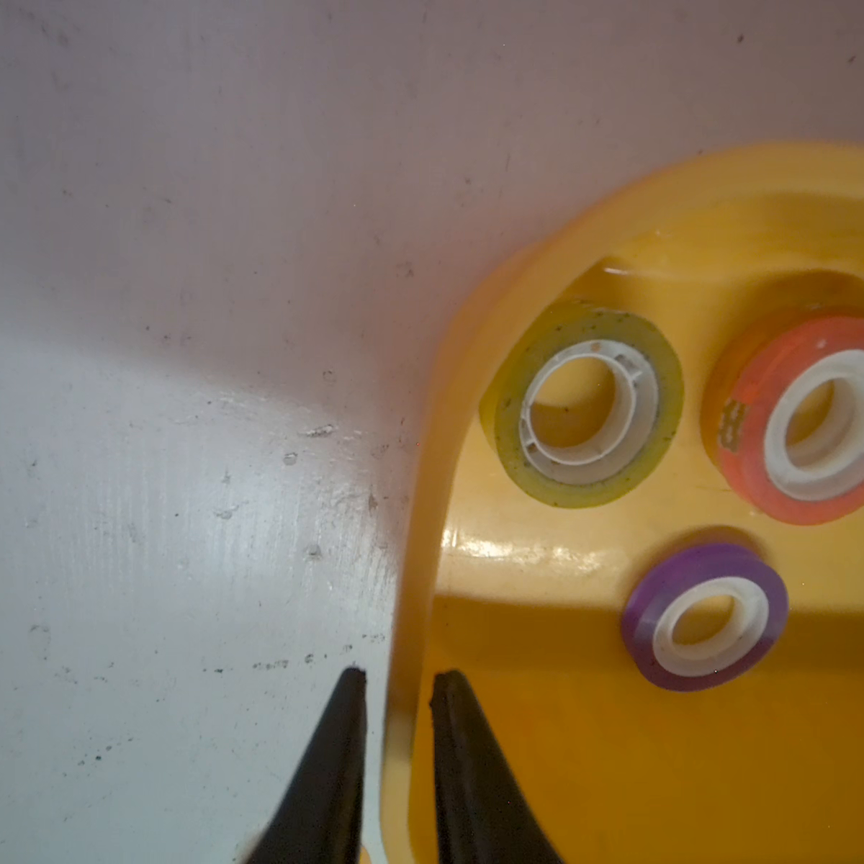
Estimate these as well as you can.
The purple tape roll at [715, 568] sits on which side of the fingers, left or right? -> Pretty sure it's right.
tcp to the purple tape roll at [715, 568] along the approach axis, how far -> 2.3 inches in the pointing direction.
